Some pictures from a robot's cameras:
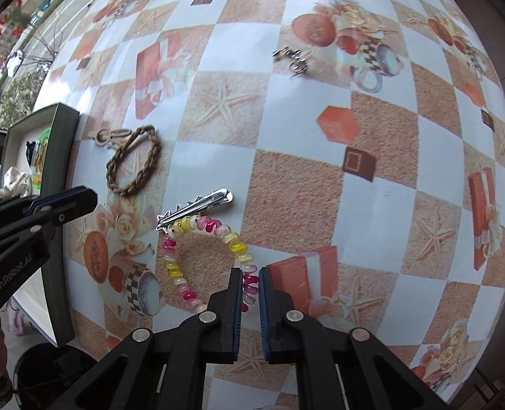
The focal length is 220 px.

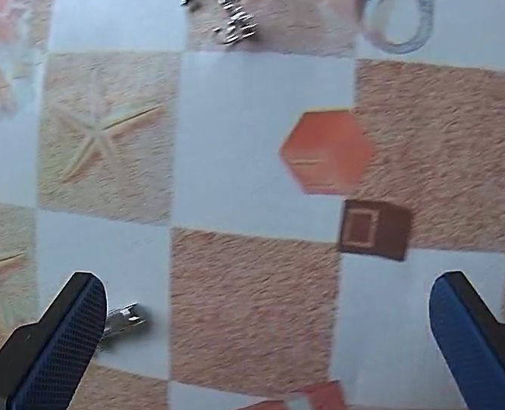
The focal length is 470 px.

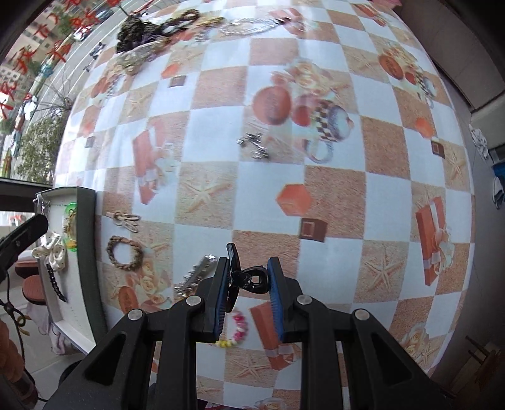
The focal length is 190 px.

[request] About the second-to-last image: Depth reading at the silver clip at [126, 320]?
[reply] Along the camera's viewing axis, the silver clip at [126, 320] is 18.2 cm out.
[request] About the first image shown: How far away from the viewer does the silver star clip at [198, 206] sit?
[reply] The silver star clip at [198, 206] has a depth from the camera of 13.3 cm.
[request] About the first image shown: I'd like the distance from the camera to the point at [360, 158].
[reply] The point at [360, 158] appears at a camera distance of 12.4 cm.
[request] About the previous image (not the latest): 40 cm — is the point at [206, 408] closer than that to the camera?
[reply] Yes
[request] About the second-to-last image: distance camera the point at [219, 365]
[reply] The estimated depth of the point at [219, 365] from the camera is 18.1 cm.
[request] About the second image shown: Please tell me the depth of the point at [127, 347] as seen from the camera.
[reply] The point at [127, 347] lies at roughly 18.8 cm from the camera.
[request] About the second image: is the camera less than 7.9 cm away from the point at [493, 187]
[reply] No
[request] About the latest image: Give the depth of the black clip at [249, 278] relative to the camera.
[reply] The black clip at [249, 278] lies at roughly 11.6 cm from the camera.
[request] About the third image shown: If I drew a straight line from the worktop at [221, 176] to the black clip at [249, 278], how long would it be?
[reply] The vector from the worktop at [221, 176] to the black clip at [249, 278] has a length of 11.1 cm.
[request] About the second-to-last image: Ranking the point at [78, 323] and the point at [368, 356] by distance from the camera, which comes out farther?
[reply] Given the point at [78, 323] and the point at [368, 356], the farther one from the lens is the point at [368, 356].
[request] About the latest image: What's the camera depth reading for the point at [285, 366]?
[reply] The distance between the lens and the point at [285, 366] is 17.2 cm.
